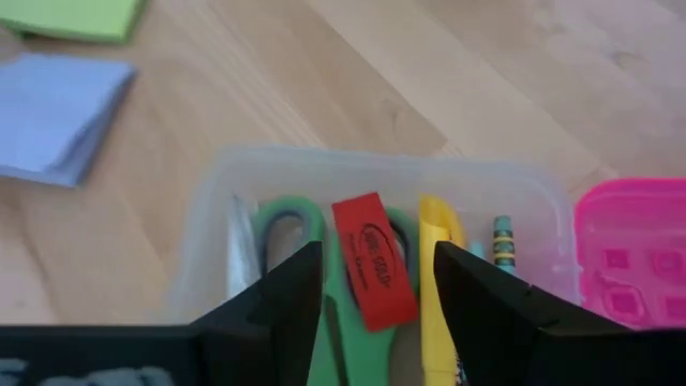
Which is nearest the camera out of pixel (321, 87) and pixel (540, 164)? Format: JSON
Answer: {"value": "pixel (540, 164)"}
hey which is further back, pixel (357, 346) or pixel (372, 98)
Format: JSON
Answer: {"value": "pixel (372, 98)"}
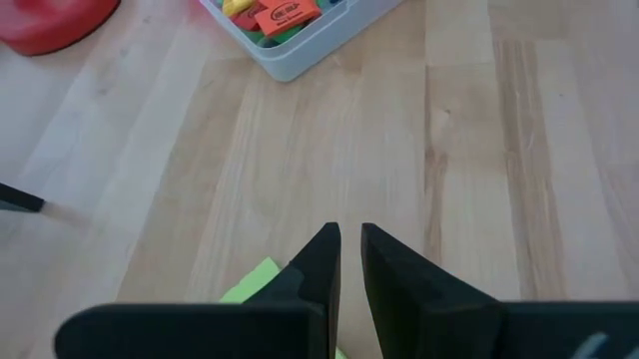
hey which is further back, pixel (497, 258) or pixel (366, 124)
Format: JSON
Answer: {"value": "pixel (366, 124)"}
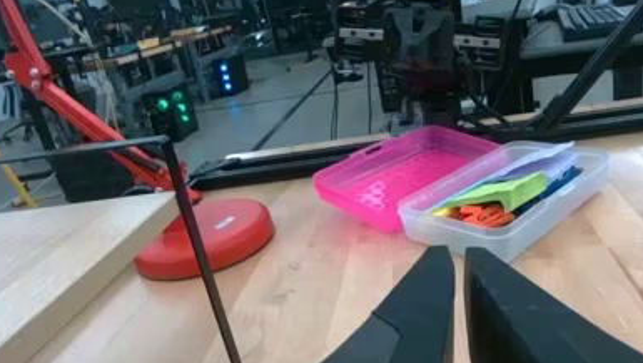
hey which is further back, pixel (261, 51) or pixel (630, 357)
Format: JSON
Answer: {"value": "pixel (261, 51)"}
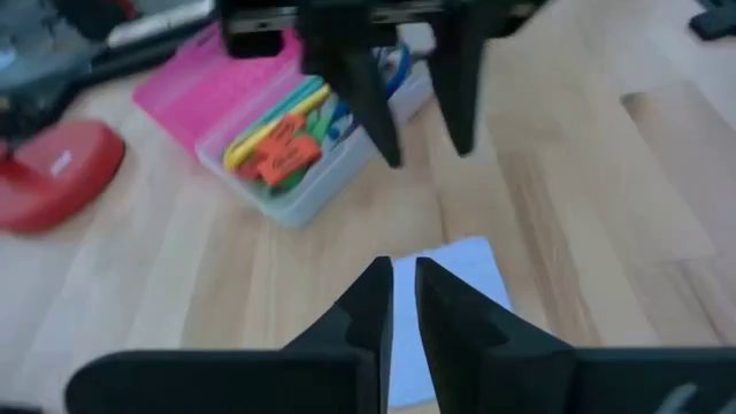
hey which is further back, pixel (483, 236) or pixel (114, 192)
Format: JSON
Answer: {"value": "pixel (114, 192)"}
